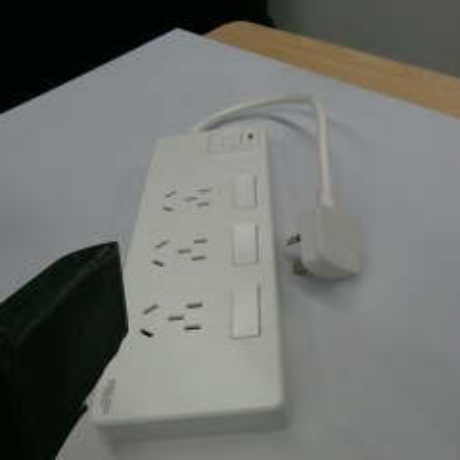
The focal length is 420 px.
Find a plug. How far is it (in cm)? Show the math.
Location: (330, 261)
Edges: (317, 205), (329, 279)
Size in the image = sqrt((329 - 317)**2 + (279 - 205)**2) = 75 px
Real size ~ 4.1 cm
Depth = focal length * real size / size in the image = 420 * 4.1 / 75 = 23.0 cm
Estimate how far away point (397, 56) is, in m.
1.434
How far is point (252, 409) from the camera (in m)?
0.176
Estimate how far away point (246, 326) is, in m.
0.201
